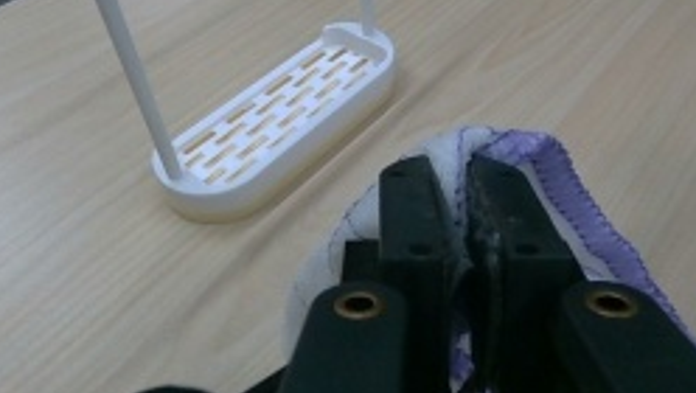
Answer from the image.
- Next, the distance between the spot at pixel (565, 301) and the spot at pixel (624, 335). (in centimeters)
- 0.8 cm
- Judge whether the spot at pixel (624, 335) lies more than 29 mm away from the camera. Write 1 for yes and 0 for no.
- 1
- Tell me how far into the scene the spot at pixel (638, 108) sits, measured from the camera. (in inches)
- 14.2 in
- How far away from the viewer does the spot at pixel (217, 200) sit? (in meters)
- 0.314 m
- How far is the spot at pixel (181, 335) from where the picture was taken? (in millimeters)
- 287 mm
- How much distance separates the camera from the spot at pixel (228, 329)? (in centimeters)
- 28.7 cm
